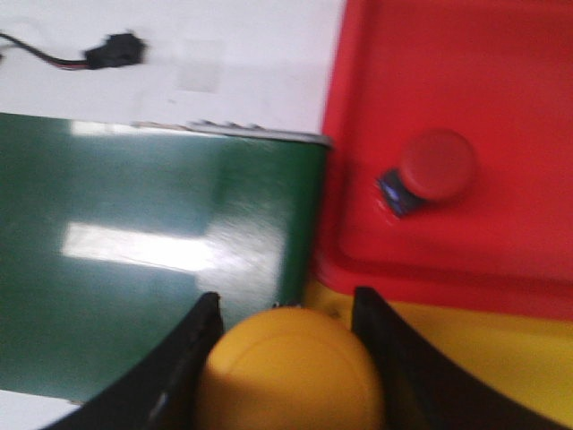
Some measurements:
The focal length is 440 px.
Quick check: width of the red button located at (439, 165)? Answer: 36 millimeters
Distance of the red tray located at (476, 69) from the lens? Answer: 304 millimeters
